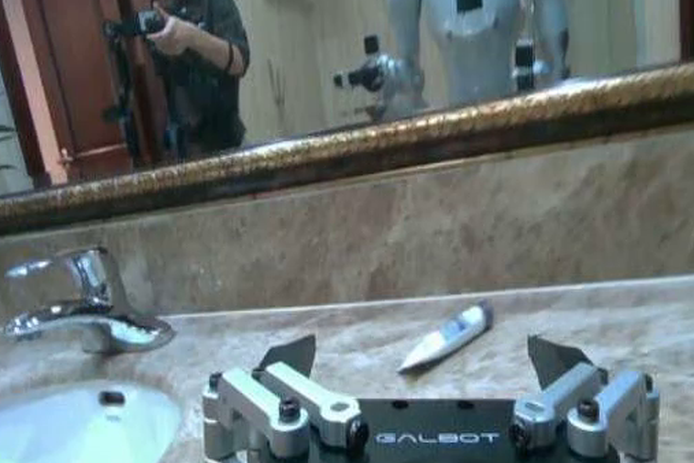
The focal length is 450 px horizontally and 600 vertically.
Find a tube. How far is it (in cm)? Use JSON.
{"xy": [444, 340], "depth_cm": 45.7}
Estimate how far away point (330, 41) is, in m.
3.065
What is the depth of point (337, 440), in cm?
12.1
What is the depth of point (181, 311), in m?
0.692
